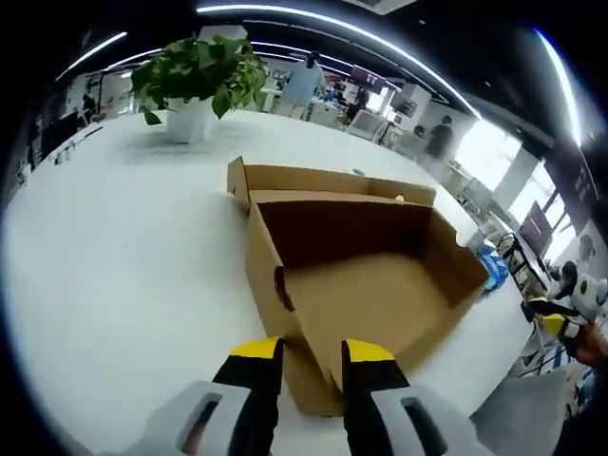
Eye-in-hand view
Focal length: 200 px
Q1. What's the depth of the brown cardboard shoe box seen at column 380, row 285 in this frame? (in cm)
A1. Approximately 22.3 centimetres.

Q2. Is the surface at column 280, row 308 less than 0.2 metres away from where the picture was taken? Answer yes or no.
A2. yes

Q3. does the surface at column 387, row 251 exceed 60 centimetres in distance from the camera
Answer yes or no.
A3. no

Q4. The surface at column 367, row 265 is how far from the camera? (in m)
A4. About 0.238 metres.

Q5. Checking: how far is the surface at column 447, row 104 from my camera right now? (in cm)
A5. The camera is 330.7 centimetres from the surface at column 447, row 104.

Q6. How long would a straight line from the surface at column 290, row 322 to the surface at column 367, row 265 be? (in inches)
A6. I get 5.9 inches.

